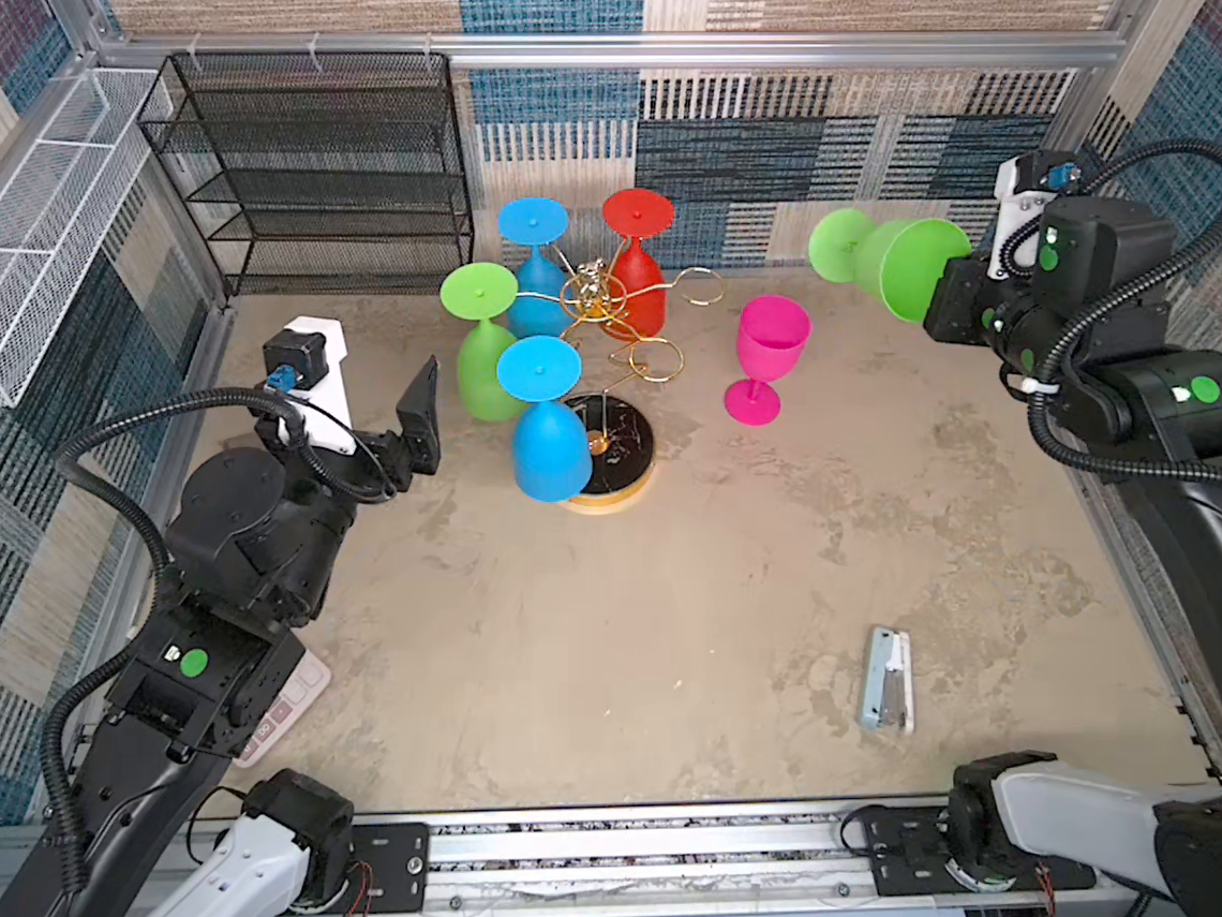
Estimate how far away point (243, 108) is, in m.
1.037
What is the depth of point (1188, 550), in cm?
43.6
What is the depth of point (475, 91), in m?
1.030
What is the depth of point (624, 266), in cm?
90.3
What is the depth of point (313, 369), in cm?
49.9
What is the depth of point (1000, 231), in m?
0.590
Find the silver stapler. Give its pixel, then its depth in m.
(889, 655), 0.849 m
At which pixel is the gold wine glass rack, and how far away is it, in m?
(622, 442), 1.019 m
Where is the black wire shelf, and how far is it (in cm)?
(369, 153), 110.1 cm
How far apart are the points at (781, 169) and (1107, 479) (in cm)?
74.5
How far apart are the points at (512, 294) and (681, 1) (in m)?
0.420
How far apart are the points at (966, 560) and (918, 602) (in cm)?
8.7
